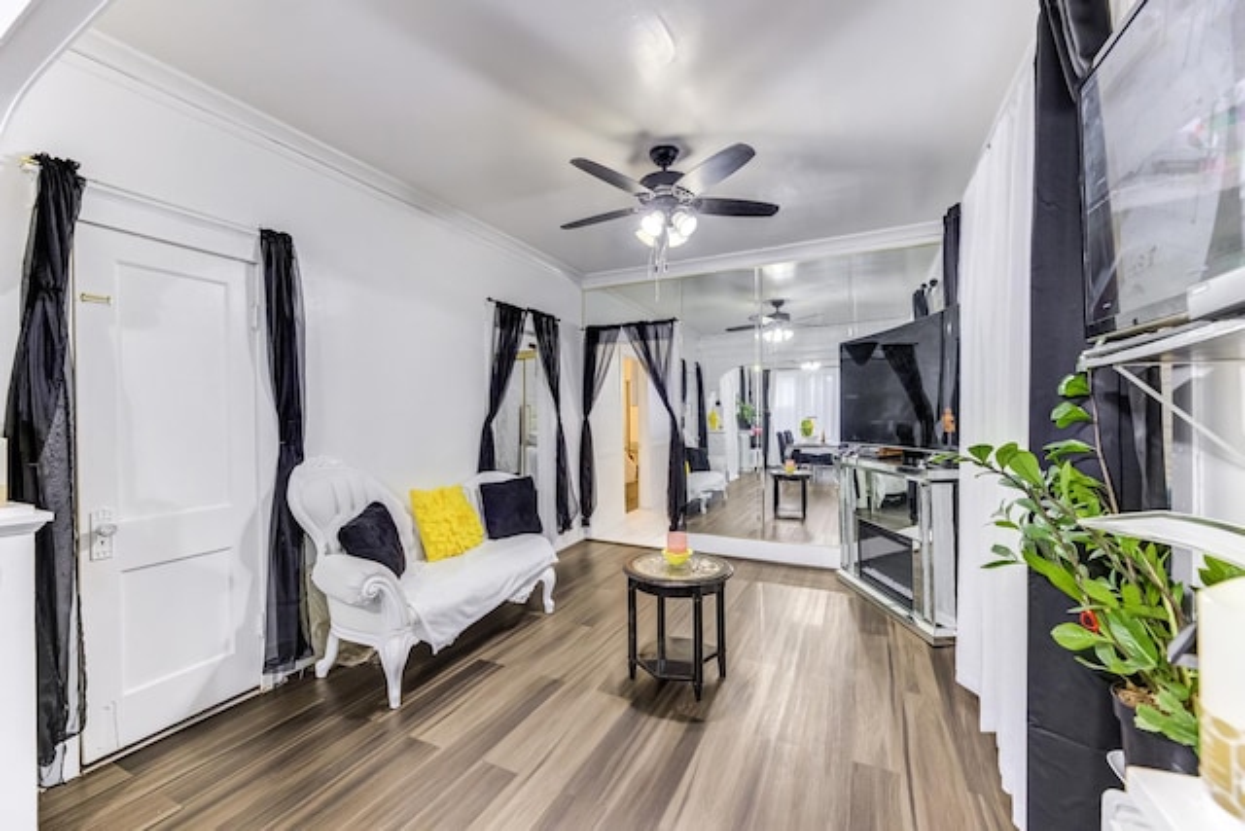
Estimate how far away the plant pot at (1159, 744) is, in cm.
95.8
